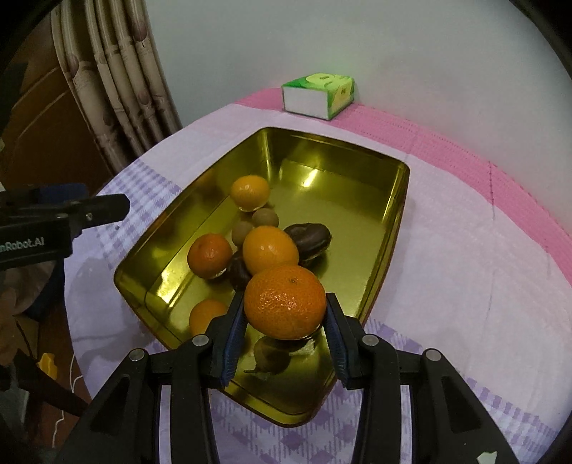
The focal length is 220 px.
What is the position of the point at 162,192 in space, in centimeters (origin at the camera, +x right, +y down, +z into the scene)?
(-16.0, -6.7, 25.4)

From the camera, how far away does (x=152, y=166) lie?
0.990 feet

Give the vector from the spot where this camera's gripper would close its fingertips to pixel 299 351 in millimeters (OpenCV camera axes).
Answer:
(9, 41, 13)

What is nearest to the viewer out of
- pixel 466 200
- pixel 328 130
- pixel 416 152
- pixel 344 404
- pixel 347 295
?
pixel 344 404

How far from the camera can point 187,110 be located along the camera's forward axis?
794 mm

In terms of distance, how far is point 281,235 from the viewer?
0.460ft

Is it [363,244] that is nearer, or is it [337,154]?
[363,244]

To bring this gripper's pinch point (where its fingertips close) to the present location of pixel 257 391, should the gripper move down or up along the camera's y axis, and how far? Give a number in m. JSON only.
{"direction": "down", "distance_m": 0.067}

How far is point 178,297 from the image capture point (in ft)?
0.565

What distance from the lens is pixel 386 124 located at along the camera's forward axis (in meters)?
0.321

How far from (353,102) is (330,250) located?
375 millimetres

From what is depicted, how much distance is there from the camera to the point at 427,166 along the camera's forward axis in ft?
0.815

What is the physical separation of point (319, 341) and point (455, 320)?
12.1 cm

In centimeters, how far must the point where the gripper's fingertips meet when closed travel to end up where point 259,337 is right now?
4.4

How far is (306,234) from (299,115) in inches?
11.60

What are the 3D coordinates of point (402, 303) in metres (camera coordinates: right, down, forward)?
(0.094, 0.049, 0.154)

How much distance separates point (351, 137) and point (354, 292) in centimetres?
24.2

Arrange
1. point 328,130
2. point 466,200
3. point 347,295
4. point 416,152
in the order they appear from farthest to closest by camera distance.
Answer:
point 328,130
point 416,152
point 466,200
point 347,295

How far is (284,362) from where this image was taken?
0.139 m

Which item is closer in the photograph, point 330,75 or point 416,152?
point 416,152

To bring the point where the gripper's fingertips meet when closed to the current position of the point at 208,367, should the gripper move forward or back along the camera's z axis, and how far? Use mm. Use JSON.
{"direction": "back", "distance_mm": 63}

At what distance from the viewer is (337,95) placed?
310 mm

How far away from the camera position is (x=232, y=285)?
0.527 ft

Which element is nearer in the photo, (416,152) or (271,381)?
(271,381)

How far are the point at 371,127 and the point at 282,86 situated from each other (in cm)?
17.2

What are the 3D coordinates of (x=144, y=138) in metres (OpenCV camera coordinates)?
(-0.661, -0.492, 0.803)

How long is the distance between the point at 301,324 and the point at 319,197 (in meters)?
0.155
